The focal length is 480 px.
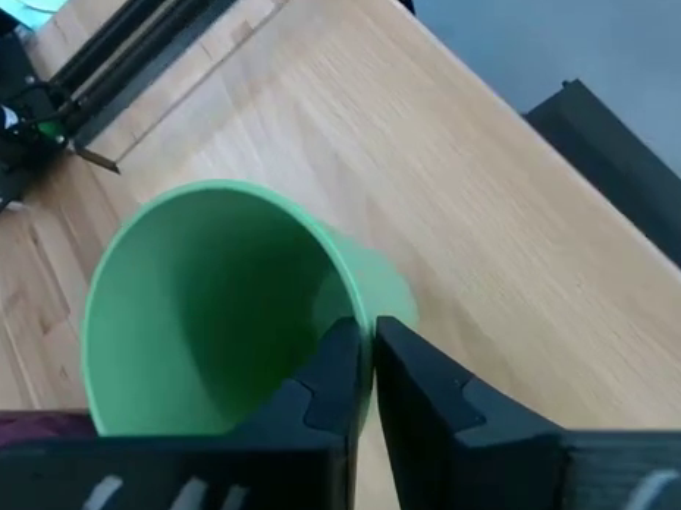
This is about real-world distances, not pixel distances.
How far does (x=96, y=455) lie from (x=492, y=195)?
220mm

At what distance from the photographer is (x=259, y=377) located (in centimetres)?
16.8

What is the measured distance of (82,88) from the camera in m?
0.528

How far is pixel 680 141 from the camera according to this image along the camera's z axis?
3.407ft

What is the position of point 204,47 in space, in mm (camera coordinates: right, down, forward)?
(-88, -134, 304)

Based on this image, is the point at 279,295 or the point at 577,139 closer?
the point at 279,295

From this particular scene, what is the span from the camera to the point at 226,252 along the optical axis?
0.148 m

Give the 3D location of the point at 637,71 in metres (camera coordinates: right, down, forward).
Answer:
(0.677, -0.420, 1.095)

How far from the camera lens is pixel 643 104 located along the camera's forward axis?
107.7cm

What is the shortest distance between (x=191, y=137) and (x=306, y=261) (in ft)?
0.555

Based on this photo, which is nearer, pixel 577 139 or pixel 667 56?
pixel 577 139

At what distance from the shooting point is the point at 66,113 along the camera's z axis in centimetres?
52.0

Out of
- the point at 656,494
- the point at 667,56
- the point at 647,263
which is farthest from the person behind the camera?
the point at 667,56

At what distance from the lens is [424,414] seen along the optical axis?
0.225 ft

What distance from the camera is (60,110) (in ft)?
1.707

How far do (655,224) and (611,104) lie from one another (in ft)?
1.996

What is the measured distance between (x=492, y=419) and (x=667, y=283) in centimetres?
18.0

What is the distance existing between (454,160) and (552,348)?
9.9cm

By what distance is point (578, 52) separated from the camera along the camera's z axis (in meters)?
1.145

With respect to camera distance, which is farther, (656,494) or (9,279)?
(9,279)

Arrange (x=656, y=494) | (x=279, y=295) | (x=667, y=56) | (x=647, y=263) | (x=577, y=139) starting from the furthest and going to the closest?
(x=667, y=56)
(x=577, y=139)
(x=647, y=263)
(x=279, y=295)
(x=656, y=494)

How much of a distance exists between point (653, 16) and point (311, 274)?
130.8 cm

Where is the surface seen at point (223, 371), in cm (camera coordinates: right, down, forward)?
(-3.9, 3.9, 15.9)
